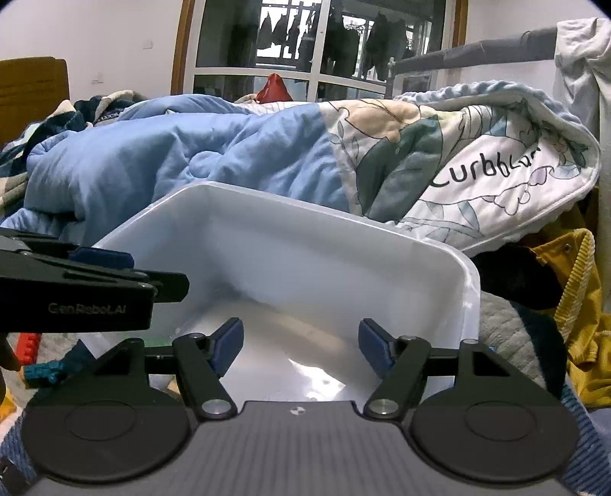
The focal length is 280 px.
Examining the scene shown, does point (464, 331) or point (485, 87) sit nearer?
point (464, 331)

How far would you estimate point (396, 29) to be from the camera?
6.303ft

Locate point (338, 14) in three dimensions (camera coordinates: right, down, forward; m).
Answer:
(0.317, -2.127, 1.810)

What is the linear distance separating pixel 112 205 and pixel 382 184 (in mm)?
304

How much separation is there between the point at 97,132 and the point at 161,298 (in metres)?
0.293

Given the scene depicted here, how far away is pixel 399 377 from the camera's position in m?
0.069

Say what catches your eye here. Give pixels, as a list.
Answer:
- yellow garment (581, 305)
- dark window (317, 46)

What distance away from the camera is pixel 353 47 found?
204.7cm

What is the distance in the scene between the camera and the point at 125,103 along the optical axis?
26.44 inches

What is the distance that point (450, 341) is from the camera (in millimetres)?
147

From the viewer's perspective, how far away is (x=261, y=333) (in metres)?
0.303

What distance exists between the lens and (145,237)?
23.1 cm

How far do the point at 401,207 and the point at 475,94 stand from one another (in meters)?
0.196

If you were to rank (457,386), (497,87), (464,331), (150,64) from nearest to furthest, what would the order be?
(457,386)
(464,331)
(497,87)
(150,64)

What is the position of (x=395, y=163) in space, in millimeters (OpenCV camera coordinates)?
(105, -106, 298)

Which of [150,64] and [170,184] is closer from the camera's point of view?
[170,184]

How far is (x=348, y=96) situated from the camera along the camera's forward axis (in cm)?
215.5

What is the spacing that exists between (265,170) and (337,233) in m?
0.132
